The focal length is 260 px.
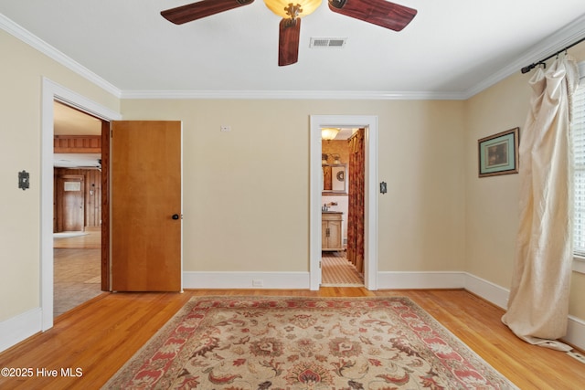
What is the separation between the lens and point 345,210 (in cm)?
604

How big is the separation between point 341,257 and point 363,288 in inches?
72.1

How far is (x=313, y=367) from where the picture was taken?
1.83 m

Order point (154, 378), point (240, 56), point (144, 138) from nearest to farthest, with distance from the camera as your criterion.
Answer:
1. point (154, 378)
2. point (240, 56)
3. point (144, 138)

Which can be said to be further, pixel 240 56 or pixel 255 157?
pixel 255 157

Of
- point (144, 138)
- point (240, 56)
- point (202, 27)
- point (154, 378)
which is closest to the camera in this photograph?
point (154, 378)

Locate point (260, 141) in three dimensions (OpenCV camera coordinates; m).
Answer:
(-0.42, -0.70, 3.38)

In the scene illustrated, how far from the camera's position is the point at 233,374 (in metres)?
1.75

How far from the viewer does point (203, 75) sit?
289cm

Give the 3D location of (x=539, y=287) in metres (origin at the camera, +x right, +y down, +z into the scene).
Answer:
(2.07, 0.77, 2.17)

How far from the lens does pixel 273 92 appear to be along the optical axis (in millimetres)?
3336

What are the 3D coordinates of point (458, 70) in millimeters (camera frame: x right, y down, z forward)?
(1789, -1341, 2791)

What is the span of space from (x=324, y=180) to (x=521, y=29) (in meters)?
4.19

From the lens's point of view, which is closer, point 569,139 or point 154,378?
point 154,378

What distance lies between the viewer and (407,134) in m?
3.41

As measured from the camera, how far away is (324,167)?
6.02m

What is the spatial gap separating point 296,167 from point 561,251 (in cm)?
262

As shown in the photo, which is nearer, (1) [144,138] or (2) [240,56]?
(2) [240,56]

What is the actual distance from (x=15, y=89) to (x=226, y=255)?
8.23 feet

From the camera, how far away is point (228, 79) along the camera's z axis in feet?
9.78

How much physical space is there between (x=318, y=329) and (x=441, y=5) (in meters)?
2.74

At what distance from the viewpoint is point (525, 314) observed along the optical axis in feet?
7.49

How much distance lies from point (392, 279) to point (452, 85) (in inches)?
100
